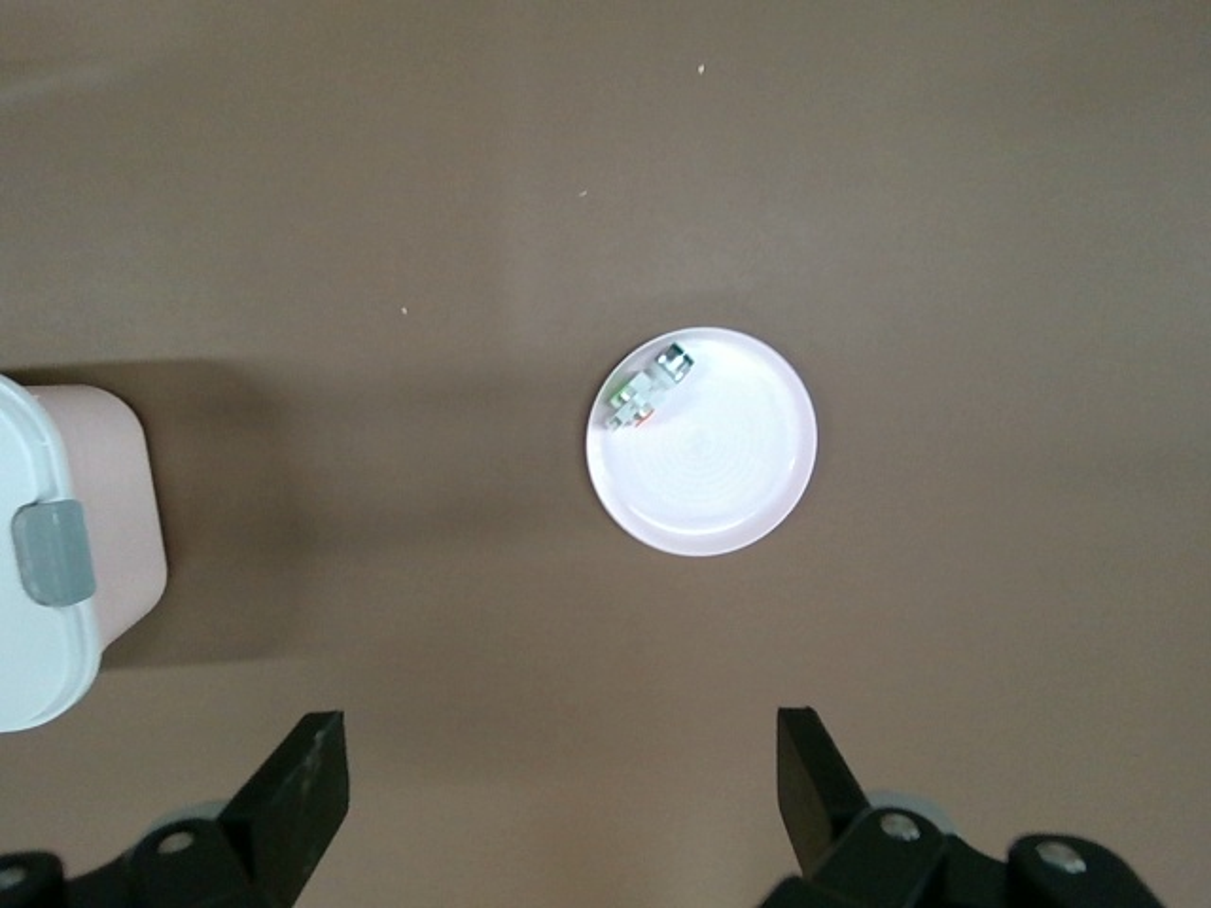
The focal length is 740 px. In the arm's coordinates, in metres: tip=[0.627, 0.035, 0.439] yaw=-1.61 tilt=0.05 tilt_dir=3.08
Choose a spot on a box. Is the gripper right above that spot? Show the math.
Box: at (57, 549)
Going straight down, the gripper lands at: (591, 444)
Gap right in the image ≈ -0.326 m
Gap up in the image ≈ -0.041 m
Image right, in the arm's axes = (cos(yaw), sin(yaw)) = (cos(-1.61), sin(-1.61)) = (-0.039, -0.999)
Image up, in the arm's axes = (-sin(yaw), cos(yaw)) = (0.999, -0.039)
Move = gap right * image right + gap up * image up = -0.326 * (-0.039, -0.999) + (-0.041) * (0.999, -0.039) = (-0.028, 0.327) m
Goal = tip + move = (0.627, 0.035) + (-0.028, 0.327) = (0.599, 0.362) m
Distance to move = sqrt((-0.028)^2 + 0.327^2) = 0.328 m
Lined up (within 0.02 m)? 0.328 >= 0.02, so no
